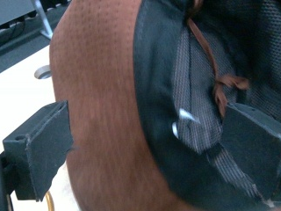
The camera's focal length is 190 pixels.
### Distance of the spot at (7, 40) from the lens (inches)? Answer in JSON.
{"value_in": 67.4}

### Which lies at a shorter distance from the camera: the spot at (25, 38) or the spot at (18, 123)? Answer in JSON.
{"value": "spot at (18, 123)"}

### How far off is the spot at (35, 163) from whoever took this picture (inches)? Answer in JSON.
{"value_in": 2.6}

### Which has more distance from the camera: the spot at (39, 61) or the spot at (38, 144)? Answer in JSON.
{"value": "spot at (39, 61)"}

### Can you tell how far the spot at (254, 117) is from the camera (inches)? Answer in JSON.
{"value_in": 3.2}

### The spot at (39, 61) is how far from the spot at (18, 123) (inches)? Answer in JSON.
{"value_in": 7.0}

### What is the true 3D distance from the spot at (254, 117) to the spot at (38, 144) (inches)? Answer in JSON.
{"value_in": 3.4}

